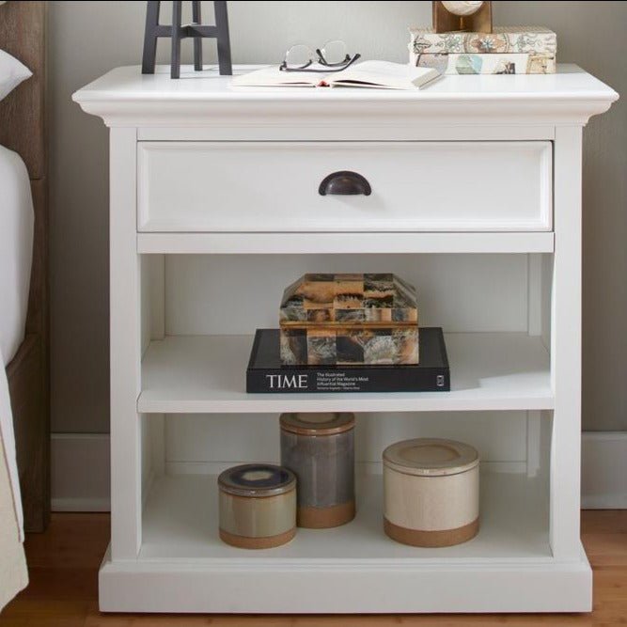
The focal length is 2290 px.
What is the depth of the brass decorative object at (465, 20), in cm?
374.2
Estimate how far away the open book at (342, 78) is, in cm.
349.7
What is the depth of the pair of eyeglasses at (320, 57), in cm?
365.2
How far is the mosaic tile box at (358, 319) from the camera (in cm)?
359.2
